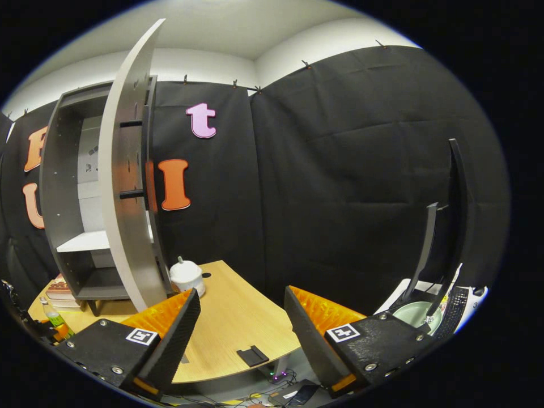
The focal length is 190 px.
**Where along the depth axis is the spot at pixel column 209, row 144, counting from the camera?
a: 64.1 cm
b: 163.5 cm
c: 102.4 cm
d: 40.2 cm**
c

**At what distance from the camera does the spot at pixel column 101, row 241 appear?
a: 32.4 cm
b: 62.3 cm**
a

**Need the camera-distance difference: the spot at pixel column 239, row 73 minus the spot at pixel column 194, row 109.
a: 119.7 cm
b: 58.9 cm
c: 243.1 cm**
b

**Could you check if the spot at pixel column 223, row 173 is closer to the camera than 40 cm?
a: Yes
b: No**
b

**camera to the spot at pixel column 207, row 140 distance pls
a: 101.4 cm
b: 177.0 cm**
a

